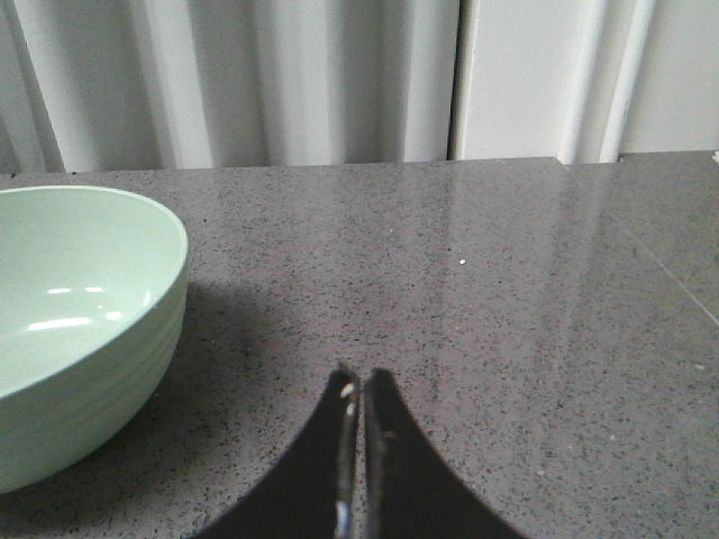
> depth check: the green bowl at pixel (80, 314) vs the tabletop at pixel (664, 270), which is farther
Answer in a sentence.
Comparing how far the green bowl at pixel (80, 314) and the tabletop at pixel (664, 270) are from the camera, the farther is the tabletop.
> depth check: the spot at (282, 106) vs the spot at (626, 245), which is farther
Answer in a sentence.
Comparing how far the spot at (282, 106) and the spot at (626, 245) are from the camera, the farther is the spot at (282, 106).
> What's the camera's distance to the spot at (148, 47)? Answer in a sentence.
The distance from the camera to the spot at (148, 47) is 22.3 in.
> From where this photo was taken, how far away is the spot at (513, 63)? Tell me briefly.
The scene depth at the spot at (513, 63) is 22.8 in.
